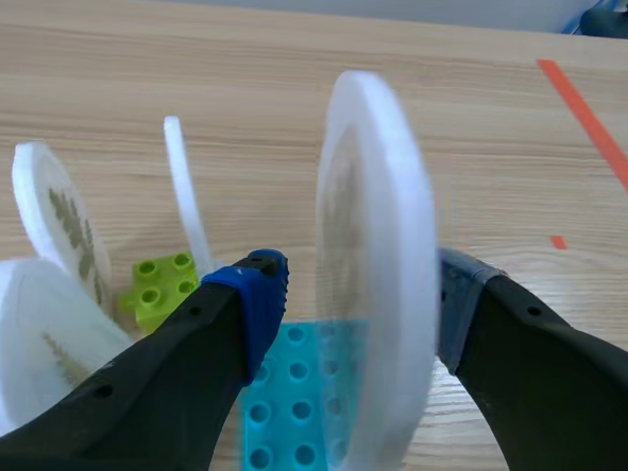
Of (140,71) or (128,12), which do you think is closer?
(140,71)

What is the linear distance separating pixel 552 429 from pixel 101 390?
0.090 metres

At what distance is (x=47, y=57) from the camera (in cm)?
33.5

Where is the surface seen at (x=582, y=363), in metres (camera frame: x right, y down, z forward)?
(0.051, 0.024, 0.077)

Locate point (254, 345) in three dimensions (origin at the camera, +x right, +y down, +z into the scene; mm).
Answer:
(-18, 33, 126)

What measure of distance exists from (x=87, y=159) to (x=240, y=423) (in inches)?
7.58

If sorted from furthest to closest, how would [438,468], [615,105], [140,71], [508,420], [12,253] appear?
[615,105] → [140,71] → [12,253] → [438,468] → [508,420]

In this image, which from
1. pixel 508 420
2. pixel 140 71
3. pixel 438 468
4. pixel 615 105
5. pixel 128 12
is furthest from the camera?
pixel 128 12

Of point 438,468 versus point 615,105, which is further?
point 615,105

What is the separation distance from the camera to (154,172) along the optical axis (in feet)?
0.862

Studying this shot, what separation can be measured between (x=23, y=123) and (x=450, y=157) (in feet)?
0.958

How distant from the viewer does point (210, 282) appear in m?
0.118

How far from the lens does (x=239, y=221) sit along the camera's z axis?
0.796 feet

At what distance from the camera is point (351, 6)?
1223mm

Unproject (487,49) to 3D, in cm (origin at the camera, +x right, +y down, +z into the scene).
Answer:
(17.1, -18.4, 41.3)

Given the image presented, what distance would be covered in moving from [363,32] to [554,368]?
1.303ft

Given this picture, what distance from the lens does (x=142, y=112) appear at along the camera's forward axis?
0.299m

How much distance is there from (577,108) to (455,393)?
0.297 metres

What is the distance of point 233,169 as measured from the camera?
270 millimetres

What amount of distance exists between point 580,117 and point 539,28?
140.5cm

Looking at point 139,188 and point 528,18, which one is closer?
point 139,188

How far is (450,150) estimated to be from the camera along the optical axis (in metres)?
0.303

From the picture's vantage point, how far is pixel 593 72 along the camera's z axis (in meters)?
0.403
